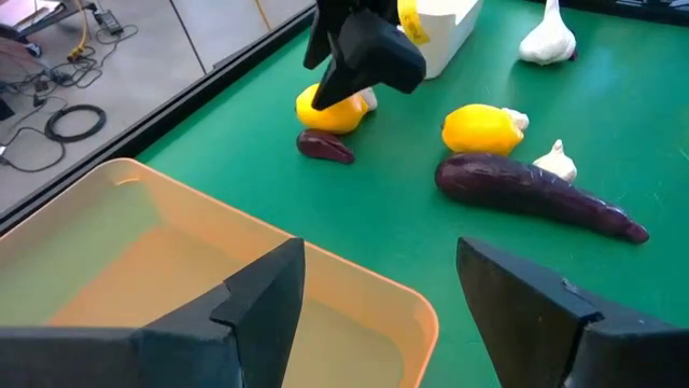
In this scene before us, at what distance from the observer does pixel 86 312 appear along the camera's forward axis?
0.253 meters

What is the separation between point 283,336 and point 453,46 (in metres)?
0.456

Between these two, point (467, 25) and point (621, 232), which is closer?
point (621, 232)

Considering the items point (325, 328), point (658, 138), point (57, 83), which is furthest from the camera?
point (57, 83)

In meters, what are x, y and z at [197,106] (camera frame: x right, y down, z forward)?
(-0.179, -0.110, 0.414)

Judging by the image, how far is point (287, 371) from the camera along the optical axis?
22.5 centimetres

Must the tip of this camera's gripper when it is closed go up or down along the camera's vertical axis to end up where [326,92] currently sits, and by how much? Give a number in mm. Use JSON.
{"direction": "up", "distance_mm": 110}

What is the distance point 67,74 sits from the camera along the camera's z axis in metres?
2.407

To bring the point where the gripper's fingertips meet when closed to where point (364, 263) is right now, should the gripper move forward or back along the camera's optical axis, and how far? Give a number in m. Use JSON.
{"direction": "forward", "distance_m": 0.168}

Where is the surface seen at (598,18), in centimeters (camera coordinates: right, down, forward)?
(39.7, -28.4, 54.7)

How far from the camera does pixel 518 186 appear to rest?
28.0 centimetres

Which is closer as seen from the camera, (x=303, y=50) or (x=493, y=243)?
(x=493, y=243)

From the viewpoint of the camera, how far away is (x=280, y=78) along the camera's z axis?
45.7 cm

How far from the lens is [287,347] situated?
91 mm

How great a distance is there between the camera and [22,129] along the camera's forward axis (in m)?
2.023

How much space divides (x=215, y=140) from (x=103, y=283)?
17.6cm

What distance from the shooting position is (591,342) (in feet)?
0.179

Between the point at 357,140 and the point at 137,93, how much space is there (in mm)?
2349

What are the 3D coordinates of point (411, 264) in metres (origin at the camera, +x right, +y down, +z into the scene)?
(0.051, 0.052, 0.276)

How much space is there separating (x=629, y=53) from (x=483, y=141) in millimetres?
341

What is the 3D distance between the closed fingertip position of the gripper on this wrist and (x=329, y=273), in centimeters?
11.3

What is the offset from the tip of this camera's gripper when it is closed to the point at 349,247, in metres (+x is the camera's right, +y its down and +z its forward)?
(-0.008, 0.021, 0.178)

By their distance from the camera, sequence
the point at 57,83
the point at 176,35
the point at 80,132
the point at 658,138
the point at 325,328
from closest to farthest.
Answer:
the point at 325,328
the point at 658,138
the point at 80,132
the point at 57,83
the point at 176,35

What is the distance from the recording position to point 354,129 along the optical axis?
0.383 meters

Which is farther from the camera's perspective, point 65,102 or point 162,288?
point 65,102

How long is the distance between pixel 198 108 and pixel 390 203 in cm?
26.4

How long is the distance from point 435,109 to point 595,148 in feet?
0.555
